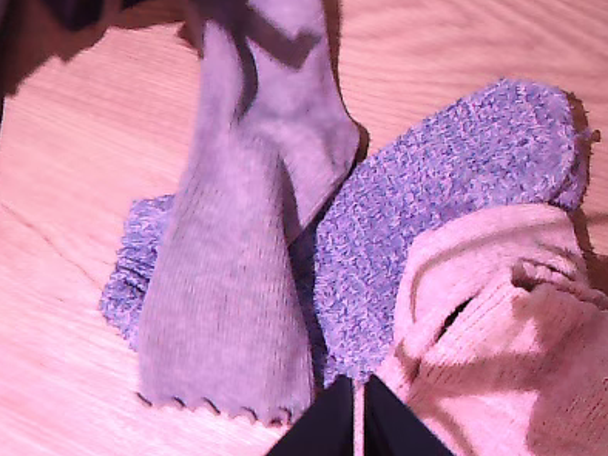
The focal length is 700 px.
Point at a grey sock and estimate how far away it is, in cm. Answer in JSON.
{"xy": [224, 342], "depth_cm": 28.2}
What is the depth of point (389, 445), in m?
0.100
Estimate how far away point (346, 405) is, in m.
0.114
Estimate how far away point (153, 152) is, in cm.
34.1
